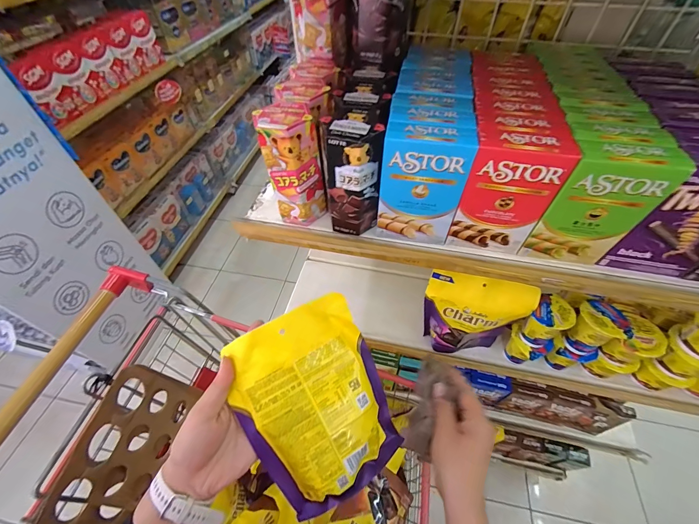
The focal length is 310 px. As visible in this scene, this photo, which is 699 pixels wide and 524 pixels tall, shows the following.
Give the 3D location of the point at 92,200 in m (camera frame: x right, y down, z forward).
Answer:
(-0.899, -0.214, 1.077)

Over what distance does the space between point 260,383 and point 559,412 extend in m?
0.757

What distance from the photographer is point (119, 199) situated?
131.7cm

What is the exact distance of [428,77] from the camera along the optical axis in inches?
14.42

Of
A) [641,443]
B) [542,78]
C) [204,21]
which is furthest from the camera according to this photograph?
[204,21]

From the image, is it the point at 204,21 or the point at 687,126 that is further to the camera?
the point at 204,21

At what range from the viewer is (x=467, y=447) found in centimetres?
34.4

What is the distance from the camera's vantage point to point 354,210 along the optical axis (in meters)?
0.366

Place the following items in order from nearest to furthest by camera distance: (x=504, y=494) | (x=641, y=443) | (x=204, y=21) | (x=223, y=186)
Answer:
(x=504, y=494) < (x=641, y=443) < (x=204, y=21) < (x=223, y=186)

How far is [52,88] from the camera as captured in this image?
40.55 inches

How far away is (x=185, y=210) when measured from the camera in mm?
1767

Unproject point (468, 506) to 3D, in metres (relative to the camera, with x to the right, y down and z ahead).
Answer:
(0.123, 0.253, 0.319)

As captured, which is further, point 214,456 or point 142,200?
point 142,200

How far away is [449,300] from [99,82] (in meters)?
1.518

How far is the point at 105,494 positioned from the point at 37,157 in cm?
96.6

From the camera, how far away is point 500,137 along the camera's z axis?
28.5 centimetres

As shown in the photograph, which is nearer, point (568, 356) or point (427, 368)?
point (427, 368)

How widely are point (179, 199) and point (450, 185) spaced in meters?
1.766

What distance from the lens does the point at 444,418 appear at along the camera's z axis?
1.205ft

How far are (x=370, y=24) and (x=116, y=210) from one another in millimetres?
1393

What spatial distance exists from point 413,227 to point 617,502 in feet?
4.927

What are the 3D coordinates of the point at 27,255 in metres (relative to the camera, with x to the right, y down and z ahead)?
(-0.941, -0.019, 0.902)

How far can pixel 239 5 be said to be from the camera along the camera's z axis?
1.971m
